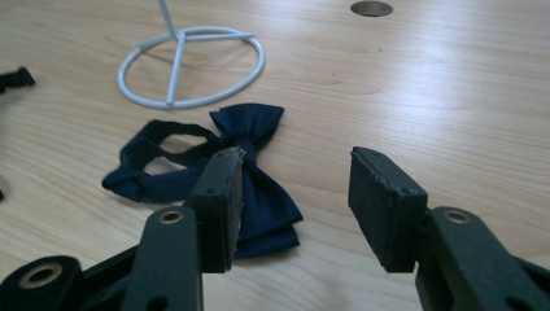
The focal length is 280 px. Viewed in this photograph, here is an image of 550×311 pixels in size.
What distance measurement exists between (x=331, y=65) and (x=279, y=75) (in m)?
0.05

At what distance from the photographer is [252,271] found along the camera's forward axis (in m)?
0.14

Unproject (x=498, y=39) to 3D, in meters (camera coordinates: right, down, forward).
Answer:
(0.220, -0.114, 0.275)

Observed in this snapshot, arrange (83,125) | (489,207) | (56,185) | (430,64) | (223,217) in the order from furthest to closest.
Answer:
(430,64), (83,125), (56,185), (489,207), (223,217)

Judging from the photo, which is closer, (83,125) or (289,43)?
(83,125)

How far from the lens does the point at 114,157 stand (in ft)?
0.64

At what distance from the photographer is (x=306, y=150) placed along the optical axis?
19.1 centimetres

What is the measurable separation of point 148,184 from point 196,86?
0.381 feet

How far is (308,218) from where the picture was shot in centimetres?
15.8

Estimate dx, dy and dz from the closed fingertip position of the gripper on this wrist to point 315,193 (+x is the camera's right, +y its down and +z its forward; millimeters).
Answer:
(16, 16, 56)

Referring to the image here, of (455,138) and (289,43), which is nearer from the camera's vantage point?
(455,138)

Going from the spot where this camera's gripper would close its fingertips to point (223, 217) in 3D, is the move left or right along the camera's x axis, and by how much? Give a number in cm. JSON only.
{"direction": "left", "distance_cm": 2.2}

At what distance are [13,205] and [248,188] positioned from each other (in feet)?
0.49

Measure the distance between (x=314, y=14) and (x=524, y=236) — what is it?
289 millimetres

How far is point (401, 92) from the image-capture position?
227 millimetres

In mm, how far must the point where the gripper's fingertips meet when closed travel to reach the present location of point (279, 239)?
46

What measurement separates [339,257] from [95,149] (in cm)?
18.0

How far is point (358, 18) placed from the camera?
32.0 centimetres

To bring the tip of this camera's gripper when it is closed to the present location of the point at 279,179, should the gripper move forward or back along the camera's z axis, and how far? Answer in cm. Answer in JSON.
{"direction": "forward", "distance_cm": 6.4}

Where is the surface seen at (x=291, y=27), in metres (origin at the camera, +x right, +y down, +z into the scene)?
(0.019, -0.141, 0.311)

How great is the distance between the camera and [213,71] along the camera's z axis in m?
0.26

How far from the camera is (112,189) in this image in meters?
0.17

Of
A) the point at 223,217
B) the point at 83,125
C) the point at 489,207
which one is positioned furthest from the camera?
the point at 83,125

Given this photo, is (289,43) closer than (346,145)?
No

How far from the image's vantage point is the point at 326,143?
0.639 ft

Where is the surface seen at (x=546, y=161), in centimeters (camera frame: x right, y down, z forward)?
(17.1, 0.4, 17.6)

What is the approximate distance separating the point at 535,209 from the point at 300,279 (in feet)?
0.45
